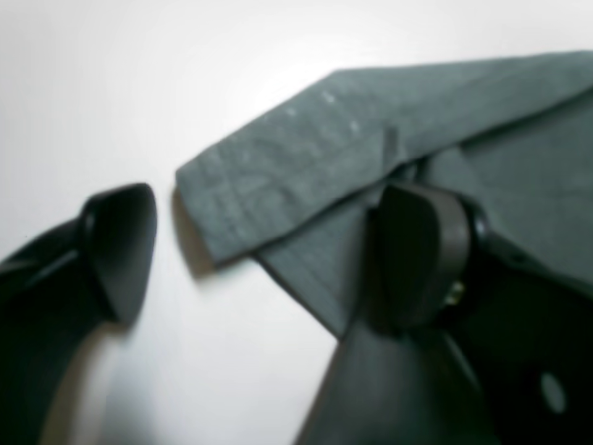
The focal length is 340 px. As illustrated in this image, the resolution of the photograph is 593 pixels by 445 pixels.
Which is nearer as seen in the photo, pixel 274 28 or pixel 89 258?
pixel 89 258

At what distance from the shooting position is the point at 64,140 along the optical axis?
0.385 feet

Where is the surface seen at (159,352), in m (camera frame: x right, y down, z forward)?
(-0.046, 0.044, 0.110)

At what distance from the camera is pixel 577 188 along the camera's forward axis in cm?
12.7

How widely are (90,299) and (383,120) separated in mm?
101

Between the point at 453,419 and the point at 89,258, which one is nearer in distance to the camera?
the point at 89,258

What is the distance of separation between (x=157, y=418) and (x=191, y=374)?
0.02 m

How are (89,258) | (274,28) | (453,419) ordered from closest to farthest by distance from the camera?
(89,258), (453,419), (274,28)

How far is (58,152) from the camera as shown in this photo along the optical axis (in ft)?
0.38

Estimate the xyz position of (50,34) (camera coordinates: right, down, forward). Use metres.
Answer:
(-0.096, -0.074, 0.123)

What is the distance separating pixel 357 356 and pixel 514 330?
42 mm

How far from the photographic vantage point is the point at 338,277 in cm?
11.6

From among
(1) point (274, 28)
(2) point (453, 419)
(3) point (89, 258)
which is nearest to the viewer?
(3) point (89, 258)

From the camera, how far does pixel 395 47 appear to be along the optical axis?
0.446 feet

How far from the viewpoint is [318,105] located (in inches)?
4.54

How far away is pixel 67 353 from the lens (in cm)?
6.9

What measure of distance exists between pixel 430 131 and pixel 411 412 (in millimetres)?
86

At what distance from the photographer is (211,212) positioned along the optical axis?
0.332 ft

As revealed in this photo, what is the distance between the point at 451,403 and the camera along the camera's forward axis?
0.09 m

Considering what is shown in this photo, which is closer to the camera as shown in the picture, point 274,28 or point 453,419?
point 453,419

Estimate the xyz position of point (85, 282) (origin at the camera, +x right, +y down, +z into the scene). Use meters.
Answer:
(-0.045, 0.013, 0.069)
